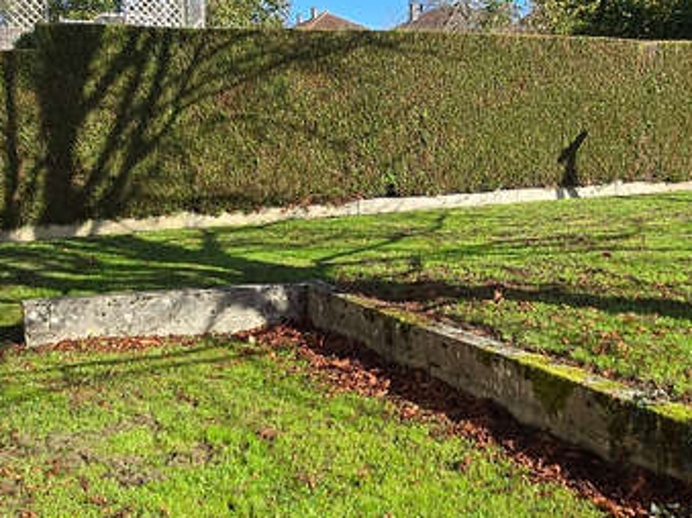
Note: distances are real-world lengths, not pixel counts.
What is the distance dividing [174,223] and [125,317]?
5.80 m

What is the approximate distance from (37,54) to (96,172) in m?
1.66

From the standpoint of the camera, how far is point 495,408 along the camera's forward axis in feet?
15.0

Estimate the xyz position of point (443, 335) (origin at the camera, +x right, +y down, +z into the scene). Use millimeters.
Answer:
(611, 470, 5087)

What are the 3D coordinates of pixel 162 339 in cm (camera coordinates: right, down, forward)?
(-138, 61, 647)

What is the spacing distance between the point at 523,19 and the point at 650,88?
1992 centimetres

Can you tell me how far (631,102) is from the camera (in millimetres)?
14704

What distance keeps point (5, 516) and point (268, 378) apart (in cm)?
210

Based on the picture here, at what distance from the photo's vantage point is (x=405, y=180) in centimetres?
1341

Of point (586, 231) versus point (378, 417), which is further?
point (586, 231)

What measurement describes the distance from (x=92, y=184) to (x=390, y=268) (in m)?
5.51

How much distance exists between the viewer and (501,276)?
702cm

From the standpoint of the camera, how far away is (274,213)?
41.5 feet

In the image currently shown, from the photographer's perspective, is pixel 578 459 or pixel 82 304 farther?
pixel 82 304

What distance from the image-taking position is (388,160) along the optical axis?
1325 cm

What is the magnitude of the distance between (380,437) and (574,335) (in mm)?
1519

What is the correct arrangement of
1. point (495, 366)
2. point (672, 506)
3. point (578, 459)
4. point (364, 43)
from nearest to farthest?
1. point (672, 506)
2. point (578, 459)
3. point (495, 366)
4. point (364, 43)

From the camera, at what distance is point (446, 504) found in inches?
138

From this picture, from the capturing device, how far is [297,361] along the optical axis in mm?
5790

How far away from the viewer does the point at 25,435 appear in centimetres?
453

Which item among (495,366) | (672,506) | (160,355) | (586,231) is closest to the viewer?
(672,506)

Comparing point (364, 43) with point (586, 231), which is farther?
point (364, 43)

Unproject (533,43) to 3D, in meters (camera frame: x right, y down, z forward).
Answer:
(3.21, -3.66, 13.98)
